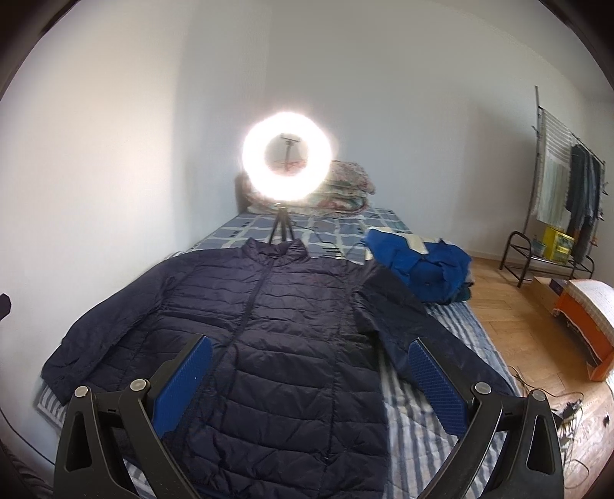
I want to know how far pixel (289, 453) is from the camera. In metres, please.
0.235 m.

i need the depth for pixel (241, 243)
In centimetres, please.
90.7 cm.

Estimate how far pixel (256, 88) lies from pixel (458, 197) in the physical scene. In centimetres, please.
179.0 cm.

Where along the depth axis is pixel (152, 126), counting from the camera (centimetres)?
51.3 cm.

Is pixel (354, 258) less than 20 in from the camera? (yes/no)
No.

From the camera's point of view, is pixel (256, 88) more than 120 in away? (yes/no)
No.

